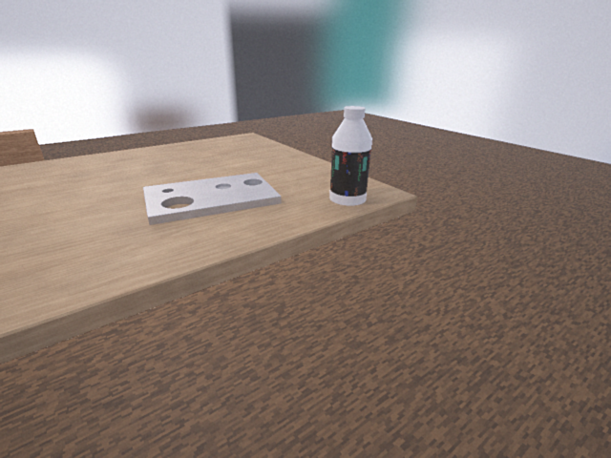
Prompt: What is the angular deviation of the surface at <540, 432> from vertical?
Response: about 90 deg

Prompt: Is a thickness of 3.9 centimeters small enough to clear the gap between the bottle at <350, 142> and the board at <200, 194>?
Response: yep

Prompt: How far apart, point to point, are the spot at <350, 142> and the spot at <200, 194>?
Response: about 24.0 centimeters

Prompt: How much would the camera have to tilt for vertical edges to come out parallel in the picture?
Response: about 28 deg

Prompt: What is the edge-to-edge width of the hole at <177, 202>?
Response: about 4.6 centimeters

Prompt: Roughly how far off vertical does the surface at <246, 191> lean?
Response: about 90 deg

